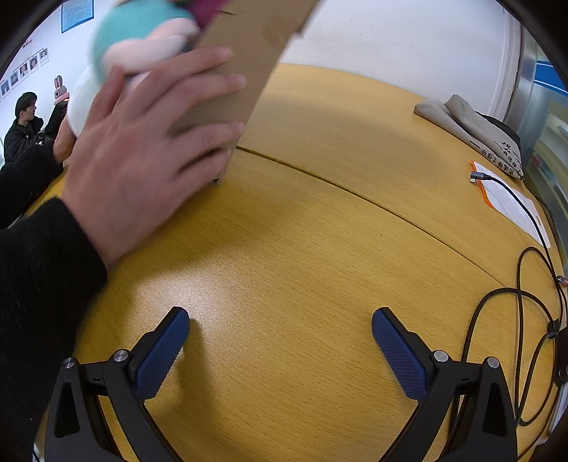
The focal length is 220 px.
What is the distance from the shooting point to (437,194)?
7.65 inches

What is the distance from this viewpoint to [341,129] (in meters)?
0.270

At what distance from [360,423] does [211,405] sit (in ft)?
0.261

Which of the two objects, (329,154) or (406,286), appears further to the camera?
(329,154)

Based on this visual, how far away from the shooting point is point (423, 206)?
0.591 ft

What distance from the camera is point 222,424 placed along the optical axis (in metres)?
0.082

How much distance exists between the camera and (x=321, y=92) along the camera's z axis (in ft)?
1.328

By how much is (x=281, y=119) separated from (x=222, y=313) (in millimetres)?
284

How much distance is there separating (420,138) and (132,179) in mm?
396

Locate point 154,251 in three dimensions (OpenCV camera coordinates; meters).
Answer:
(-0.098, 0.004, 0.147)

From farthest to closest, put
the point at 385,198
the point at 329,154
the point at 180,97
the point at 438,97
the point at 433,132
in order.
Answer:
the point at 438,97
the point at 433,132
the point at 329,154
the point at 385,198
the point at 180,97

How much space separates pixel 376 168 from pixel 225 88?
0.571ft

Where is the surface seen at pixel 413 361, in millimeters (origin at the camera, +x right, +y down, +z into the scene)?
(50, 44, 64)

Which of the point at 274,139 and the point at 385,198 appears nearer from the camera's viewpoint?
the point at 385,198

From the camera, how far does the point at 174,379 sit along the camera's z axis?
0.095 m

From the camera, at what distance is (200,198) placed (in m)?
0.181

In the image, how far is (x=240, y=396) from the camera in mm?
92
